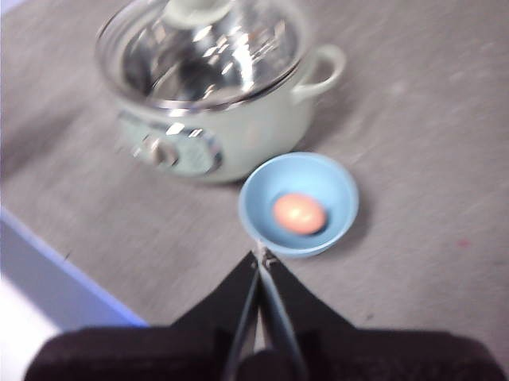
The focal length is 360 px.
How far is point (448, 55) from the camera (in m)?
0.545
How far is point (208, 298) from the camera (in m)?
0.092
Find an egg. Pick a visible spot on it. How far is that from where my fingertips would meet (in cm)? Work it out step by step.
Where the fingertips would meet: at (260, 258), depth: about 13.4 cm
Egg: at (298, 213), depth: about 39.1 cm
Forward = object depth - fingertip depth = 39.1 - 13.4 = 25.7 cm
Right of the fingertips: about 4.1 cm
Down from the fingertips: about 0.0 cm
Total distance = sqrt(forward^2 + right^2 + down^2) = sqrt(25.7^2 + 4.1^2 + 0.0^2) = 26.0 cm
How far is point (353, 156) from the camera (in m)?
0.465
